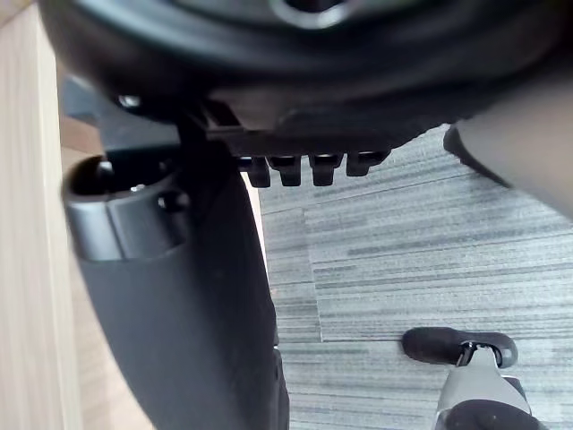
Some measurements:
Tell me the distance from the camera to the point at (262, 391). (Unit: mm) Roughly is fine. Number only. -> 68
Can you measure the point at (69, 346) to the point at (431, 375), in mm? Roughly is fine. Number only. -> 609
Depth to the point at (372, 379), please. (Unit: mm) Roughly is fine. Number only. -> 587
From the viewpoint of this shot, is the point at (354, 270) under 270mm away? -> No.
